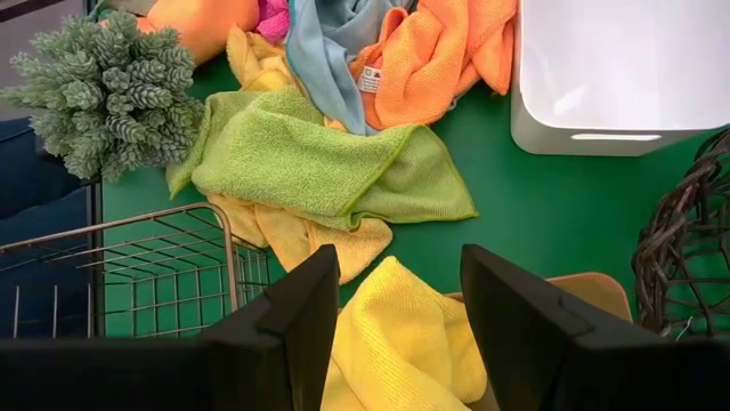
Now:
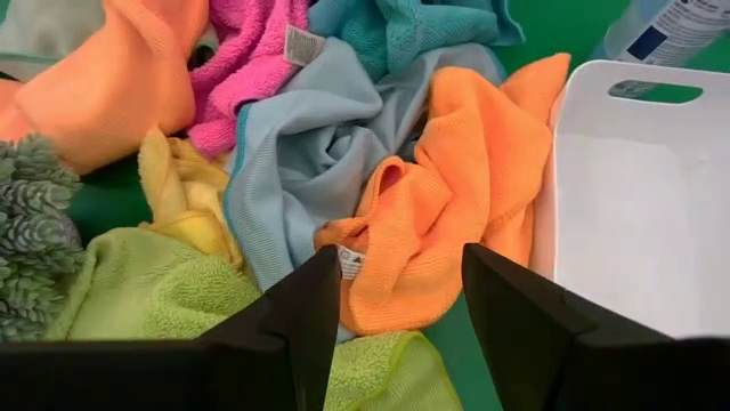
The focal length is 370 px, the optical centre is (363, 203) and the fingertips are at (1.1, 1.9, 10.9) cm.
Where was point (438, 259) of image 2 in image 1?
[434, 69]
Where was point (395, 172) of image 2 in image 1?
[399, 16]
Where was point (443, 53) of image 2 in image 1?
out of view
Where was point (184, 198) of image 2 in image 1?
[259, 67]
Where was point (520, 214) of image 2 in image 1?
[497, 32]
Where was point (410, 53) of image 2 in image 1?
out of view
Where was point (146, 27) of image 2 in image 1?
out of view
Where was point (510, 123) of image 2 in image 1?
out of view
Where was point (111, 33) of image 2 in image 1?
out of view
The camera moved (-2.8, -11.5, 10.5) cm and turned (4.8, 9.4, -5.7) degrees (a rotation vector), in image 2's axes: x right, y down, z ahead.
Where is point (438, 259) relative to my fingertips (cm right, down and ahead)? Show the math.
Match in image 1: (434, 69)
Lens distortion: small
With the camera's turn undone = (434, 69) rotated by (-4.8, -9.4, 5.7) degrees = (382, 110)
Disparity in y = 110 - 259 = -149 px
Pixels from centre = 110 - 203 = -93 px
Depth = (focal length * move down - pixels from centre * move ahead) / disparity = (370 * (-11.5) - (-93) * 10.5) / (-149) = (-4255 - (-976.5)) / (-149) = -3278.5 / (-149) = 22.0 cm
Right of the camera = (x - centre x) * depth / focal length = (438 - 363) * 22.0 / 370 = 4.5 cm
Down from the camera = (y - centre y) * depth / focal length = (259 - 203) * 22.0 / 370 = 3.3 cm
From the fingertips = (right, down, depth) - fingertips = (4.5, 3.3, 22.0) - (1.1, 1.9, 10.9) = (3.4, 1.4, 11.1) cm
Between the fingers? no
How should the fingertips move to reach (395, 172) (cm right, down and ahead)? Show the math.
Match in image 1: (399, 16)
Lens distortion: small
With the camera's turn undone = (399, 16) rotated by (-4.8, -9.4, 5.7) degrees = (354, 56)
Disparity in y = 56 - 172 = -116 px
Pixels from centre = 56 - 203 = -147 px
Depth = (focal length * move down - pixels from centre * move ahead) / disparity = (370 * (-11.5) - (-147) * 10.5) / (-116) = (-4255 - (-1543.5)) / (-116) = -2711.5 / (-116) = 23.4 cm
Right of the camera = (x - centre x) * depth / focal length = (395 - 363) * 23.4 / 370 = 2.0 cm
Down from the camera = (y - centre y) * depth / focal length = (172 - 203) * 23.4 / 370 = -2.0 cm
From the fingertips = (right, down, depth) - fingertips = (2.0, -2.0, 23.4) - (1.1, 1.9, 10.9) = (0.9, -3.9, 12.5) cm
Between the fingers? no
